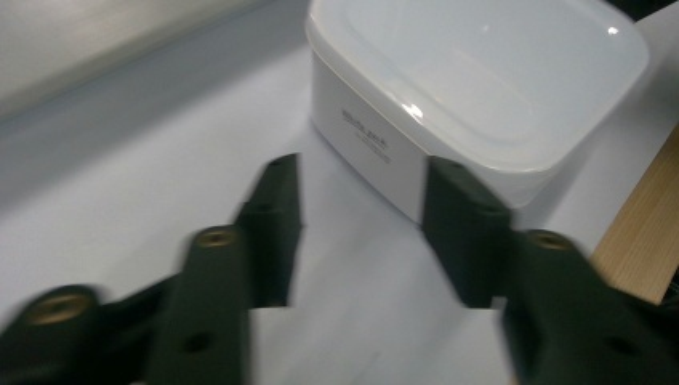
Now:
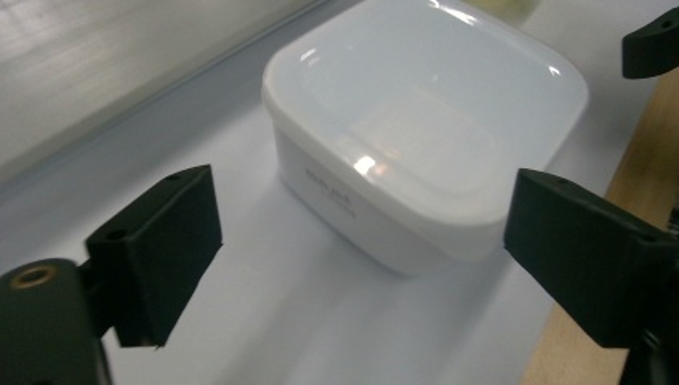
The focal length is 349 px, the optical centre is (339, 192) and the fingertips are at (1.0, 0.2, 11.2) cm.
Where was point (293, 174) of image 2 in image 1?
[327, 117]
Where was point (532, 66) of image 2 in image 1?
[592, 22]
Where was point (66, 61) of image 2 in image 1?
out of view
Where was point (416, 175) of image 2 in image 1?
[465, 121]
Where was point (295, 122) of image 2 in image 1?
[341, 56]
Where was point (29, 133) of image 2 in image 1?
[32, 68]
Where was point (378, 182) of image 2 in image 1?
[426, 123]
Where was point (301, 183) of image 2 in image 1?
[334, 127]
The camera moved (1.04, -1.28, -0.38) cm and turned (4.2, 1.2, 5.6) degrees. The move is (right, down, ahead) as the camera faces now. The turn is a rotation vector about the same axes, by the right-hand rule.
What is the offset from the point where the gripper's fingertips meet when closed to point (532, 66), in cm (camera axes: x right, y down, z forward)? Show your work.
In image 1: (592, 22)
Lens distortion: small
Corrected for the turn = (592, 22) rotated by (-4.2, -1.2, -5.6) degrees = (557, 33)
Shift in y = 33 - 66 = -33 px
Pixels from centre = 33 - 192 = -159 px
Depth = (focal length * move down - pixels from centre * move ahead) / shift = (349 * (-1.28) - (-159) * (-0.38)) / (-33) = (-446.72 - 60.42) / (-33) = -507.14 / (-33) = 15.4 cm
Right of the camera = (x - centre x) * depth / focal length = (532 - 339) * 15.4 / 349 = 8.5 cm
Down from the camera = (y - centre y) * depth / focal length = (66 - 192) * 15.4 / 349 = -5.6 cm
Offset = (right, down, depth) - fingertips = (8.5, -5.6, 15.4) - (1.0, 0.2, 11.2) = (7.5, -5.8, 4.2) cm
Would the fingertips close on that exact spot? no
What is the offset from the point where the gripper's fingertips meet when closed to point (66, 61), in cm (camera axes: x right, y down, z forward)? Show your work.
In image 1: out of view, so can't triangulate
Depth by eye: about 20.0 cm
Right of the camera: about -15.9 cm
Down from the camera: about -7.6 cm
Offset = (right, down, depth) - fingertips = (-15.9, -7.6, 20.0) - (1.0, 0.2, 11.2) = (-16.9, -7.8, 8.8) cm
Would the fingertips close on that exact spot? no
